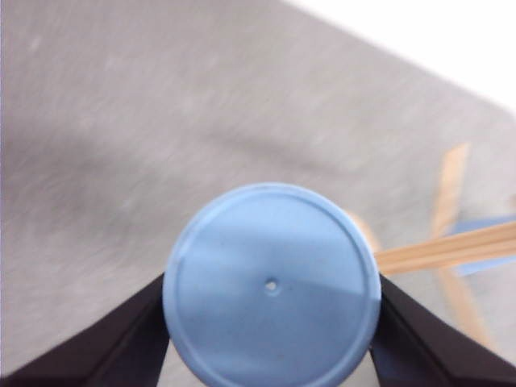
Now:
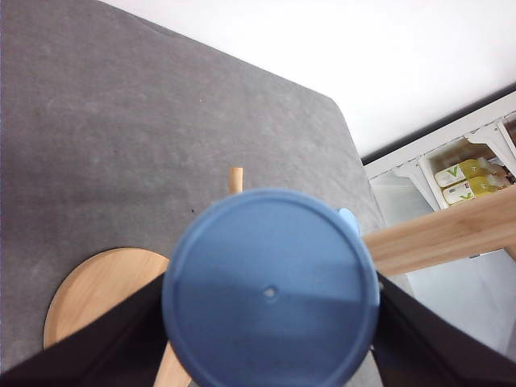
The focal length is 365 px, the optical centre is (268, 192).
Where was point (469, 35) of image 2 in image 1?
out of view
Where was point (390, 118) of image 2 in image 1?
out of view
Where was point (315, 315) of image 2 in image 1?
moved
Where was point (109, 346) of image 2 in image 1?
on the gripper
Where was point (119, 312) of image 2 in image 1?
on the gripper
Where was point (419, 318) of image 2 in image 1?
on the gripper
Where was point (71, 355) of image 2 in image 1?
on the gripper
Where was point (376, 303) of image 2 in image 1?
on the gripper
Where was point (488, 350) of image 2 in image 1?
on the gripper
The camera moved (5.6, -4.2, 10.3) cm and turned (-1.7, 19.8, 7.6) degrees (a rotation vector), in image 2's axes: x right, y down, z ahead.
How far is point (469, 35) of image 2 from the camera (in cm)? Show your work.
Match in image 1: out of view, so can't triangulate
Estimated depth ~ 88.1 cm
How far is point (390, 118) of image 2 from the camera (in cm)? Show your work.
Match in image 1: out of view, so can't triangulate
Estimated depth ~ 123.3 cm
